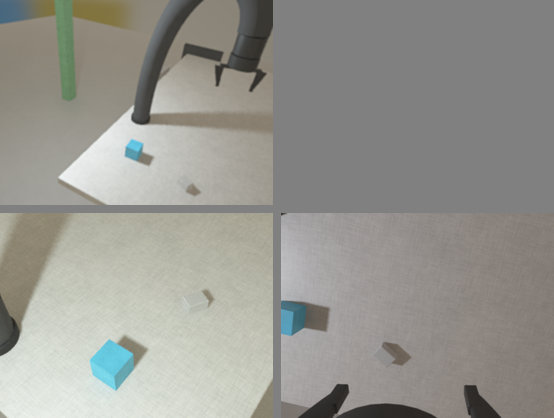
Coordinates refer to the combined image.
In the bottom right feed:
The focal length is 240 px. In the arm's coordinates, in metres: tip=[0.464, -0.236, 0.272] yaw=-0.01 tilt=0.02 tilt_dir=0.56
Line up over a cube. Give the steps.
Cube: pixel (285, 317)
Where the gripper would land: (419, 301)
Error right in the image ≈ -0.253 m
Error up in the image ≈ -0.022 m
Image right, in the arm's axes = (cos(yaw), sin(yaw)) = (cos(-0.01), sin(-0.01)) = (1.000, -0.010)
Image up, in the arm's axes = (-sin(yaw), cos(yaw)) = (0.010, 1.000)
Move = error right × image right + error up × image up = -0.253 × (1.000, -0.010) + (-0.022) × (0.010, 1.000) = (-0.253, -0.019) m
New position = tip + move = (0.464, -0.236) + (-0.253, -0.019) = (0.211, -0.255) m
Length of the move = √((-0.253)² + (-0.019)²) = 0.254 m
Lined up before moving (within 0.02 m)? 0.254 ≥ 0.02, so no
